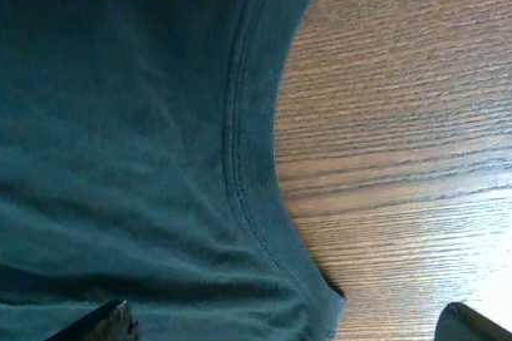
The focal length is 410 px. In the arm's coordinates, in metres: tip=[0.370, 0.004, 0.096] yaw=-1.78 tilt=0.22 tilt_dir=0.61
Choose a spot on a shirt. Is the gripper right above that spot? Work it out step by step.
Shirt: at (138, 199)
Spot straight below the gripper: (322, 187)
Offset right in the image ≈ -0.095 m
Offset up in the image ≈ -0.012 m
Image right, in the arm's axes = (cos(yaw), sin(yaw)) = (cos(-1.78), sin(-1.78)) = (-0.208, -0.978)
Image up, in the arm's axes = (-sin(yaw), cos(yaw)) = (0.978, -0.208)
Move = offset right × image right + offset up × image up = -0.095 × (-0.208, -0.978) + (-0.012) × (0.978, -0.208) = (0.008, 0.095) m
New position = tip + move = (0.370, 0.004) + (0.008, 0.095) = (0.378, 0.099) m
Distance to move = √(0.008² + 0.095²) = 0.095 m
Lined up (within 0.02 m)? 0.095 ≥ 0.02, so no
